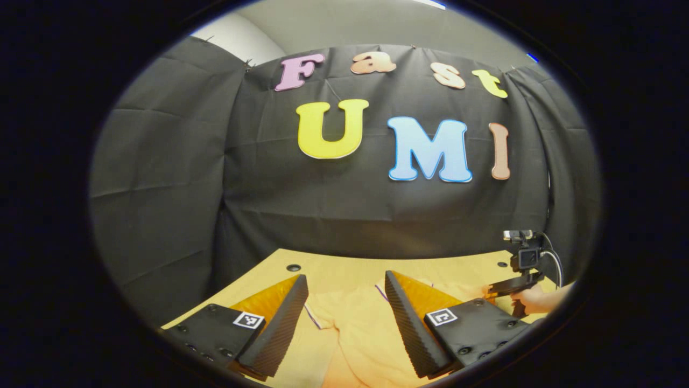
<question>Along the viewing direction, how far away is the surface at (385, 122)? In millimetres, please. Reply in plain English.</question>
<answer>In this image, the depth of the surface at (385, 122) is roughly 496 millimetres.</answer>
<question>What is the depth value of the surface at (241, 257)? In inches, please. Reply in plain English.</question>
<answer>The surface at (241, 257) appears at a camera distance of 23.7 inches.</answer>
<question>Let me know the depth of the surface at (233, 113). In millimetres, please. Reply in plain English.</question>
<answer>The z-distance from the camera to the surface at (233, 113) is 525 millimetres.</answer>
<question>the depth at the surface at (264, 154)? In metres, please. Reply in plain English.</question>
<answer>The distance from the camera to the surface at (264, 154) is 0.549 metres.</answer>
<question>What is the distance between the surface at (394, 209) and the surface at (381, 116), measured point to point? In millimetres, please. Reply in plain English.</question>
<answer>Taking depth into account, the surface at (394, 209) and the surface at (381, 116) are 344 millimetres apart.</answer>
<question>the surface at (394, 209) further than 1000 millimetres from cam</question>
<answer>No.</answer>
